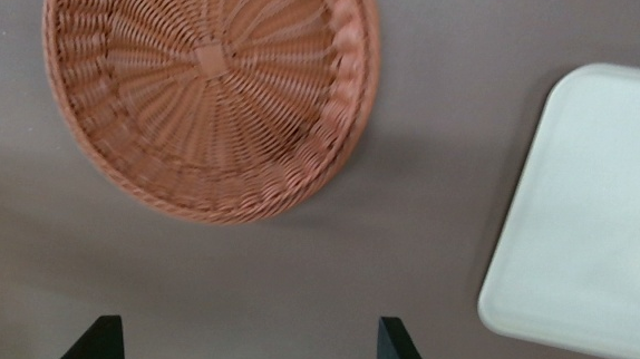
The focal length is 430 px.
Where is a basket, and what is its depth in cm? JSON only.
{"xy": [212, 35], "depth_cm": 39.5}
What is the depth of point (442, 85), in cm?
38.6
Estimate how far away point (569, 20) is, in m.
0.355
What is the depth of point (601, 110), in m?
0.368
